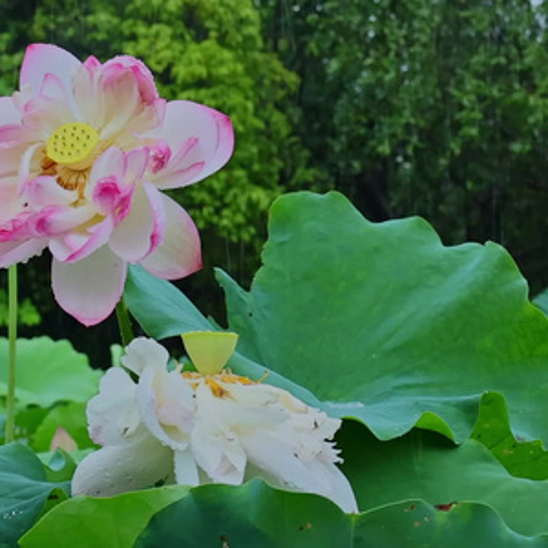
[INFO] measured distance the white lotus flower at <203, 430> to the pink lotus flower at <86, 176>: 0.26 m.
[INFO] the white lotus flower at <203, 430> distance from lens: 1.44 m.
